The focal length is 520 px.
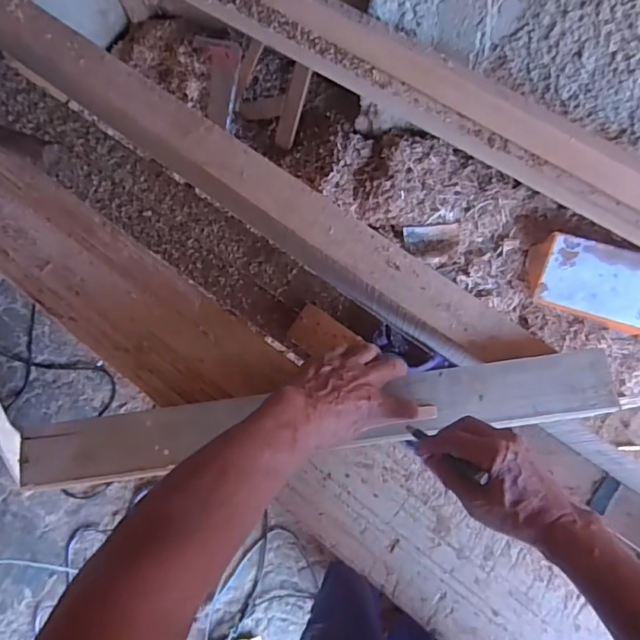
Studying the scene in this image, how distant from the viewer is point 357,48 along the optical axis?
807 mm

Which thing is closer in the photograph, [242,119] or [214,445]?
[214,445]

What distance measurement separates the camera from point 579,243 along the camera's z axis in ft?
3.035

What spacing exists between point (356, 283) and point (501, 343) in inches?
7.65

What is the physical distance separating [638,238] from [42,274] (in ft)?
2.722

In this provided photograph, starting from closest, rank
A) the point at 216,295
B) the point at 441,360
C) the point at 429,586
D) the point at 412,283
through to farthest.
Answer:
the point at 429,586, the point at 412,283, the point at 441,360, the point at 216,295

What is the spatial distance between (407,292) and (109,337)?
375 mm

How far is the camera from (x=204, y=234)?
79.3 centimetres

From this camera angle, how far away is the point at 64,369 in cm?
137.8

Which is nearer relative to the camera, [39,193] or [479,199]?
[39,193]

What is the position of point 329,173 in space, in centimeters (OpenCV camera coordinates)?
(2.1, -29.8, 105.7)

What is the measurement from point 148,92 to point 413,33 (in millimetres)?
412

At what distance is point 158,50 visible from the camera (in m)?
1.328

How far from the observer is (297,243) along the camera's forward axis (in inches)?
27.15

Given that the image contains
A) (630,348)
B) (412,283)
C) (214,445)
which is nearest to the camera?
(214,445)

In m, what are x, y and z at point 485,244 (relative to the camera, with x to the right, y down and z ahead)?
(0.322, -0.147, 1.004)

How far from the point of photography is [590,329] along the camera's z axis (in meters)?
0.975

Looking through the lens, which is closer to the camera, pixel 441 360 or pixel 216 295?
pixel 441 360

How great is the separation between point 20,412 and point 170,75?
0.936m

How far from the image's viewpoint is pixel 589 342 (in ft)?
3.183

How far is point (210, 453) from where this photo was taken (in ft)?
1.163

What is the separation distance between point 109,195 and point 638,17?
2.493 ft

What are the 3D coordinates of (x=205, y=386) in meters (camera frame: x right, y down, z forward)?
(-0.137, 0.080, 0.631)
